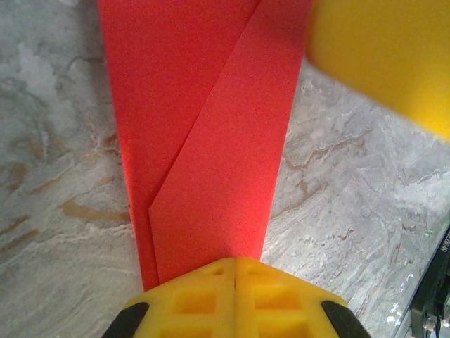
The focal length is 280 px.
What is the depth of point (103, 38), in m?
0.059
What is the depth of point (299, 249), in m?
0.121
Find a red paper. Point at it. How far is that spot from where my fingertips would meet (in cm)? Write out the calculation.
Where the fingertips would meet: at (232, 273), depth ≈ 9.3 cm
Red paper: at (209, 210), depth ≈ 8.3 cm
Forward = object depth − fingertip depth = 8.3 − 9.3 = -1.0 cm
Right of the fingertips ≈ -0.7 cm
Down from the fingertips ≈ -2.3 cm
Straight-line distance = √(forward² + right² + down²) = √((-1.0)² + (-0.7)² + (-2.3)²) = 2.6 cm
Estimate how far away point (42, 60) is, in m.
0.053
